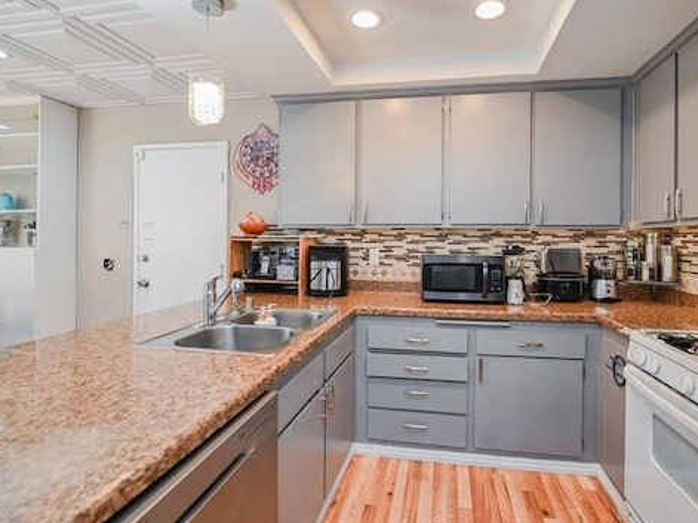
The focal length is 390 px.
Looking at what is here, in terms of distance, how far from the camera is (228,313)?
2.13 meters

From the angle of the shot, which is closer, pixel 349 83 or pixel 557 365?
pixel 557 365

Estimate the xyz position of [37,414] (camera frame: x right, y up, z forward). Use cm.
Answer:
(-68, -33, 94)

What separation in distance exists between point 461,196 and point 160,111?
8.67ft

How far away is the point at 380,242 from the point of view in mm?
2903

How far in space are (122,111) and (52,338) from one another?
258cm

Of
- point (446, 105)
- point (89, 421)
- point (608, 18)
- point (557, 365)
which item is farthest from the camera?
point (446, 105)

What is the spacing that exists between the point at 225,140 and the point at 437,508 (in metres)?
2.89

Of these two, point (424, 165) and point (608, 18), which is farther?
point (424, 165)

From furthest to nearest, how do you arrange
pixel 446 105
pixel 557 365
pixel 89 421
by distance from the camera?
1. pixel 446 105
2. pixel 557 365
3. pixel 89 421

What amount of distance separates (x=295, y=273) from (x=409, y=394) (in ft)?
3.68

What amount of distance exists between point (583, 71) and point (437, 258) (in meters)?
1.39

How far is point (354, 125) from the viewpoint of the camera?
259cm

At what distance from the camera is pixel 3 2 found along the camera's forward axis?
6.77 feet

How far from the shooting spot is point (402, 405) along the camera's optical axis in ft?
7.53

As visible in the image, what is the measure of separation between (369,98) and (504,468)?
95.1 inches

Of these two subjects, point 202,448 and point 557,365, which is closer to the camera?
point 202,448

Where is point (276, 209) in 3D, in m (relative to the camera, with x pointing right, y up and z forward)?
(-0.56, 0.42, 3.11)

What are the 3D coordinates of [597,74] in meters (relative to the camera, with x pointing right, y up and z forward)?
(1.48, 1.11, 2.12)

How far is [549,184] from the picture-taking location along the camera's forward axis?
2.31m

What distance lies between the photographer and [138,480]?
2.32ft

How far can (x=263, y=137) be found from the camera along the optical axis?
10.2ft

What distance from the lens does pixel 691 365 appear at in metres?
1.15
